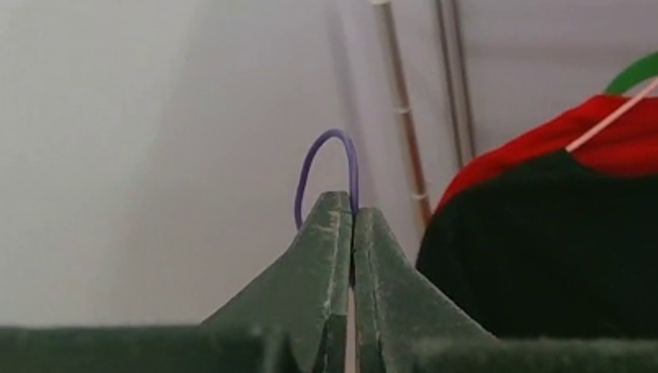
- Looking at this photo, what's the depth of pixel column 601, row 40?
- About 814 mm.
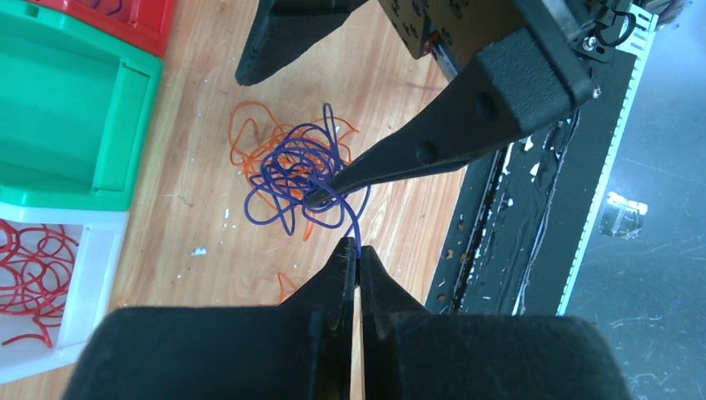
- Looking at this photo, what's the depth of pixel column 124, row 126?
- About 262 mm.
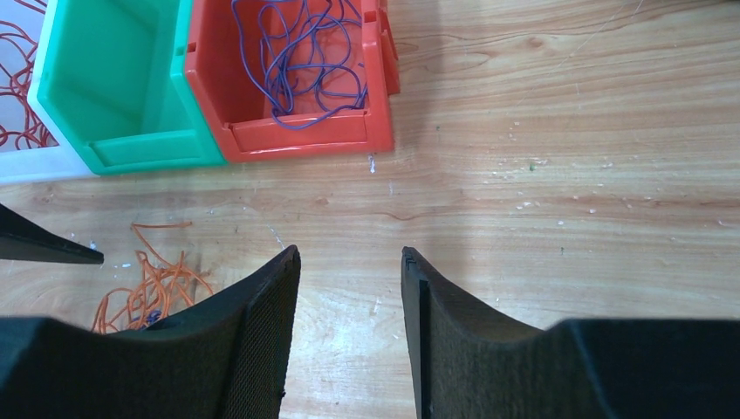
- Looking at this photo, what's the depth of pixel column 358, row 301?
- About 249 mm.
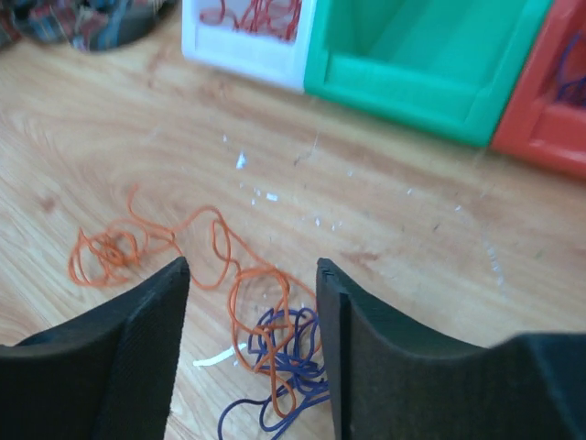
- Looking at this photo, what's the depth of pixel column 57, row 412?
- About 55 mm.
